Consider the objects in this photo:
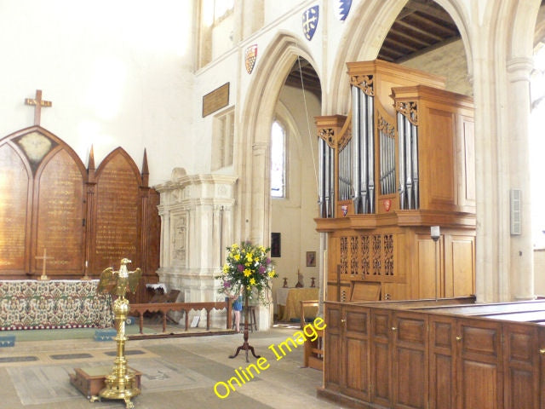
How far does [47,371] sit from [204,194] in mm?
4987

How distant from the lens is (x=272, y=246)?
1488 cm

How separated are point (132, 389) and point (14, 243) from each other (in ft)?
24.2

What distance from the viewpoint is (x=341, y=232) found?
7.75 metres

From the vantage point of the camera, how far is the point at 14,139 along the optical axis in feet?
37.9

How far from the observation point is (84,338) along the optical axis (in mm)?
8750

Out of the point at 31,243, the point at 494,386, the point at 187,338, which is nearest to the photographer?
the point at 494,386

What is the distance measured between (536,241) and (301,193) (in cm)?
701

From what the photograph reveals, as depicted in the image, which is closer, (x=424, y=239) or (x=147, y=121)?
(x=424, y=239)

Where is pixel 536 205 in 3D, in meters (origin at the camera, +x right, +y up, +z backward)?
(4.49, -0.02, -9.89)

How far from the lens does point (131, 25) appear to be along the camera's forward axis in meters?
13.0

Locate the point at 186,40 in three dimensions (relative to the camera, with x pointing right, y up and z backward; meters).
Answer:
(-2.02, 3.84, -13.62)

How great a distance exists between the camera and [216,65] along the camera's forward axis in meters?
12.8

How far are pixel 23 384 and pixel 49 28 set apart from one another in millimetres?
8630

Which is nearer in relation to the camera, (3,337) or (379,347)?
(379,347)

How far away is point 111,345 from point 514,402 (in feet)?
19.8

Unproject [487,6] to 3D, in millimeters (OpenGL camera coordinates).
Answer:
(2474, 2278, -6695)

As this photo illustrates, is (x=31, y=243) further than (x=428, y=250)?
Yes

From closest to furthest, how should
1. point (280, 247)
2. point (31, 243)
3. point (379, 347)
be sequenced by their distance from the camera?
point (379, 347) → point (31, 243) → point (280, 247)

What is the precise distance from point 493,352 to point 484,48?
13.3 feet

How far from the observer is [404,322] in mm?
4547

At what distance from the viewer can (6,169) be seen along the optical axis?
11.4 metres

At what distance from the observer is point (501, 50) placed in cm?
659
